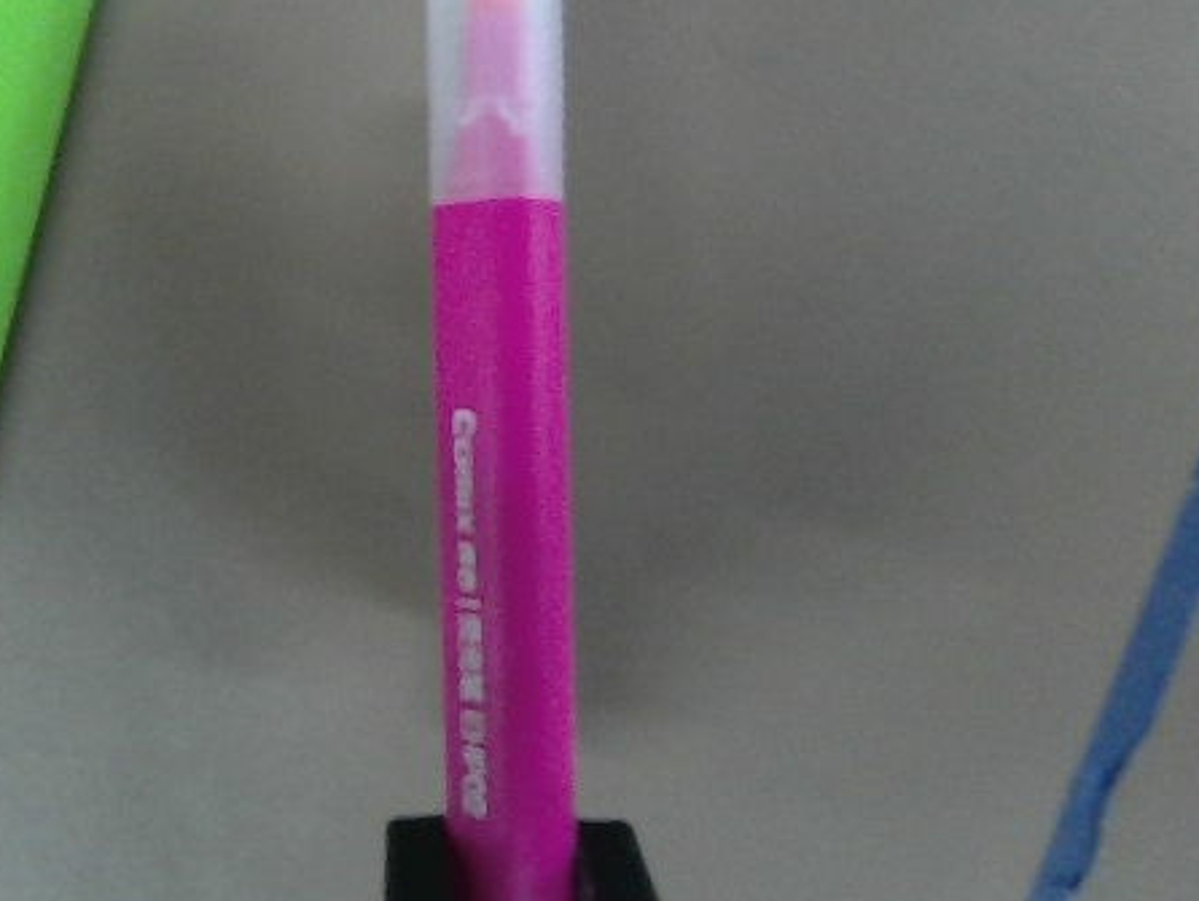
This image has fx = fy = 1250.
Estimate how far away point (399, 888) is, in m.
0.14
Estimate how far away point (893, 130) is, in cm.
18.4
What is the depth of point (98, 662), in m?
0.17
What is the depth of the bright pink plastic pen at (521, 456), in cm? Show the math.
Physical size ≈ 1.4 cm
Edge pixels: (440, 458), (569, 455)
Size in the image = √((569 − 440)² + (458 − 455)²) = 129 px
Distance from the camera = focal length × physical size ÷ size in the image = 1250 × 1.4 ÷ 129 = 13.6 cm
